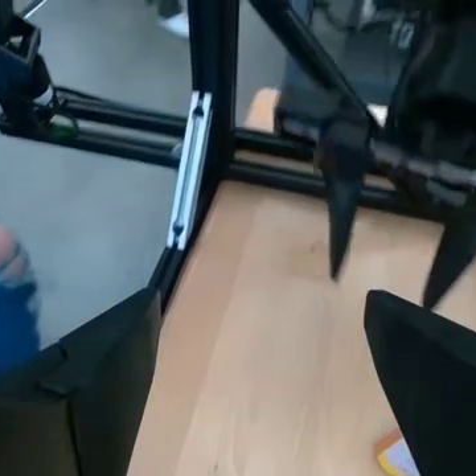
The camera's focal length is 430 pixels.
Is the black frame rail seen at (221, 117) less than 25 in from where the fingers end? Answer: Yes.
